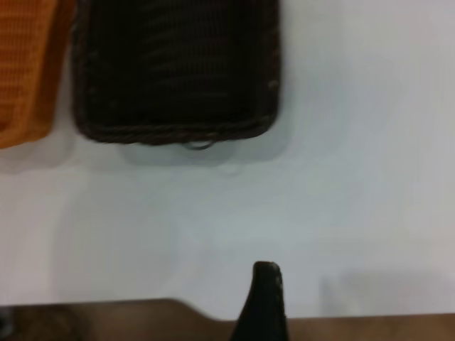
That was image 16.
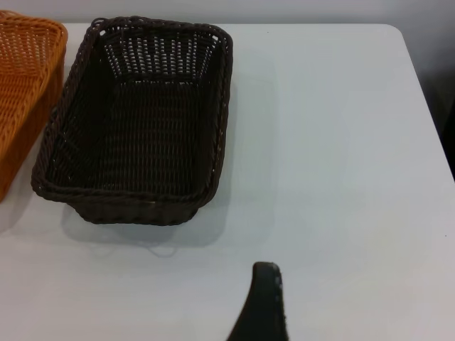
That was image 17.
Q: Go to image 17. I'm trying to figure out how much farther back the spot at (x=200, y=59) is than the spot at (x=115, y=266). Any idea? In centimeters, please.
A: 14.6 centimeters
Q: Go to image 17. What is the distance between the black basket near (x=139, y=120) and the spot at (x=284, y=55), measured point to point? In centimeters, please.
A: 23.9 centimeters
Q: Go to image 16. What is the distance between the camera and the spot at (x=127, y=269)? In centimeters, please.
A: 47.4 centimeters
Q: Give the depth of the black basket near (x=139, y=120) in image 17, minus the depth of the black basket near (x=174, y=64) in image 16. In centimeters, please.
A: 11.7 centimeters
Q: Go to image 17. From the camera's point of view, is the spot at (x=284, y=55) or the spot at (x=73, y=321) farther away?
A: the spot at (x=284, y=55)
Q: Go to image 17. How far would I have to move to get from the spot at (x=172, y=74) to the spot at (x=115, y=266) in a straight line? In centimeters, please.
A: 30.7 centimeters
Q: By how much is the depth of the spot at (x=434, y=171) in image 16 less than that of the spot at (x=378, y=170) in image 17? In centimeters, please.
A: 12.4 centimeters
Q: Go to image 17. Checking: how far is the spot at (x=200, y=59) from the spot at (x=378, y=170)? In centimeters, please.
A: 29.3 centimeters
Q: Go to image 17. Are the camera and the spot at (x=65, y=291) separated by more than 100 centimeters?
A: nope
